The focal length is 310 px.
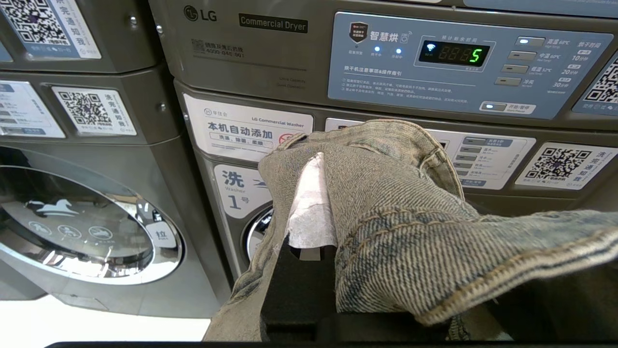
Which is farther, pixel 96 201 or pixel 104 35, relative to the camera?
pixel 96 201

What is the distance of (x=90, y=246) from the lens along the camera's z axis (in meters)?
0.802

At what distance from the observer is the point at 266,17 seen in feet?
1.098

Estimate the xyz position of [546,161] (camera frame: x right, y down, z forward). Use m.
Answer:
(0.336, -0.018, 0.445)

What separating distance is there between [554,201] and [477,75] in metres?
0.306

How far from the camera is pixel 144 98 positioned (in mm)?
481

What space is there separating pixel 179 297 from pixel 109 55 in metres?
0.827

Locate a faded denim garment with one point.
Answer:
(410, 218)

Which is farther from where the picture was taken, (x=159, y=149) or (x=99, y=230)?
(x=99, y=230)

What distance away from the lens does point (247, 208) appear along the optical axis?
0.598 metres

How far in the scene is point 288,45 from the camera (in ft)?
1.156

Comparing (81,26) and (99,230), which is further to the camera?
(99,230)

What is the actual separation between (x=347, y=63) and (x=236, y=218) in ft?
1.291

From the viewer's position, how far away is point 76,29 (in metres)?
0.393

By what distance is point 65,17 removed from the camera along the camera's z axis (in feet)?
1.258

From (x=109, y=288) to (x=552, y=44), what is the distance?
46.98 inches

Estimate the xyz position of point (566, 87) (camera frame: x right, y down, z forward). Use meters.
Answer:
(0.292, -0.098, 0.357)

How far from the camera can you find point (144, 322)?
1142 millimetres
